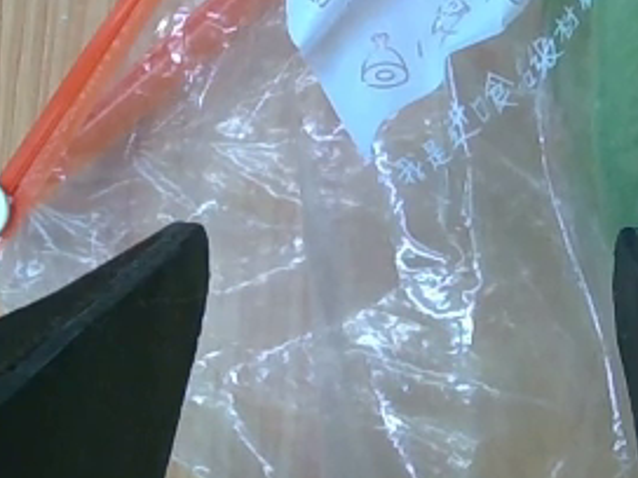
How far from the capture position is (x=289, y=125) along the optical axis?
24.7 cm

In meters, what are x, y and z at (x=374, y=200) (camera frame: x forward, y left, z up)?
(0.241, -0.015, 0.010)

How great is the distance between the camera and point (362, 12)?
19.2 centimetres

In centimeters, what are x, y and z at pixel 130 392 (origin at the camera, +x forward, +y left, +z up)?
(12.0, 2.3, -1.9)

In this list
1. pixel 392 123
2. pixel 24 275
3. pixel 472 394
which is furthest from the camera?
pixel 24 275

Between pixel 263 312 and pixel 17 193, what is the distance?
71mm

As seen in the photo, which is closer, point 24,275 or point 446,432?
point 446,432

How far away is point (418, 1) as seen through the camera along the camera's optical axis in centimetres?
19.1

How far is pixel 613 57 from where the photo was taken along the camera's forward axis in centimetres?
17.4

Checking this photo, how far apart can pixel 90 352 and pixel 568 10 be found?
0.128 meters

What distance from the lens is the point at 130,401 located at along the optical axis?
0.120 metres

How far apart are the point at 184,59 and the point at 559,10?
11.0cm

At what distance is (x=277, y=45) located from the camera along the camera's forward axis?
24.6cm

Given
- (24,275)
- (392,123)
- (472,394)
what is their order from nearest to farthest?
(392,123)
(472,394)
(24,275)

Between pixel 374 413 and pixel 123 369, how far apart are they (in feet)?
0.434

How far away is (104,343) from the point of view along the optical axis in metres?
0.111

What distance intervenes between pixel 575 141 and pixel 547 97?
0.013 meters

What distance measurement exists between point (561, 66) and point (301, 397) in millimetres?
112

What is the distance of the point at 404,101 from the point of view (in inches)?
7.42

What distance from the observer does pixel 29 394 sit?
93mm

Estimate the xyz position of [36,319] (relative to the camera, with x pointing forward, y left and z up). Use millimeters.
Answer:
(108, 31, -9)
